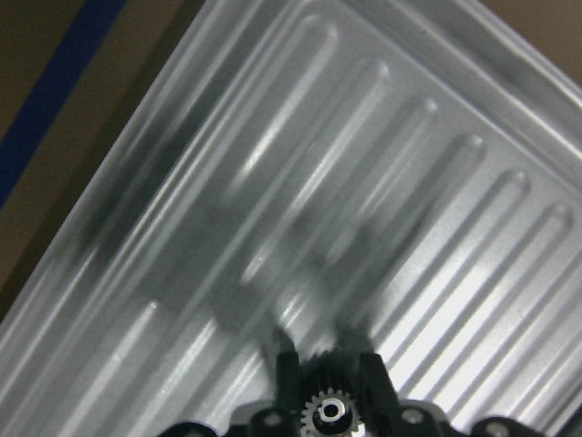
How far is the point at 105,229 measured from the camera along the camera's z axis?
14.1cm

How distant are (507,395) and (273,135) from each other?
12.5 cm

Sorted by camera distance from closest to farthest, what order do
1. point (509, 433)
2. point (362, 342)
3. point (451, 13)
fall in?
point (509, 433)
point (451, 13)
point (362, 342)

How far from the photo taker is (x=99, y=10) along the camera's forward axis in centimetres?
13.2

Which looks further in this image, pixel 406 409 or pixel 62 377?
pixel 62 377

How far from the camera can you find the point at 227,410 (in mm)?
155

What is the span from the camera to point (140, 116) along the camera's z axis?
134mm

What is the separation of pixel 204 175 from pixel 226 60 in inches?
1.39

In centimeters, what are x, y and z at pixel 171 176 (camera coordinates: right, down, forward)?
(-3.7, -1.3, 13.9)

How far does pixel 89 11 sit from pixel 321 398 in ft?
0.46

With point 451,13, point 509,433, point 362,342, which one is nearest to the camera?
point 509,433

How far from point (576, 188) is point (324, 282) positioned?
3.55 inches

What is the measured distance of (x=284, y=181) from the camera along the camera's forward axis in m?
0.14

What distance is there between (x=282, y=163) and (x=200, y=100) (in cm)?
3.1

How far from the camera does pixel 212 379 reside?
152 mm

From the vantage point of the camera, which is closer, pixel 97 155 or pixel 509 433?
pixel 509 433

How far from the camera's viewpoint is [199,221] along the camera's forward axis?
14.3cm

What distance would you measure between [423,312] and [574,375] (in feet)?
0.21

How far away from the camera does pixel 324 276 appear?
148mm

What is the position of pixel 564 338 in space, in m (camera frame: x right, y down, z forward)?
(0.098, 0.043, 0.157)

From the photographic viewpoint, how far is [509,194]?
0.481 feet

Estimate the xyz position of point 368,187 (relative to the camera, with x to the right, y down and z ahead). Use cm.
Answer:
(2.5, -1.0, 14.4)
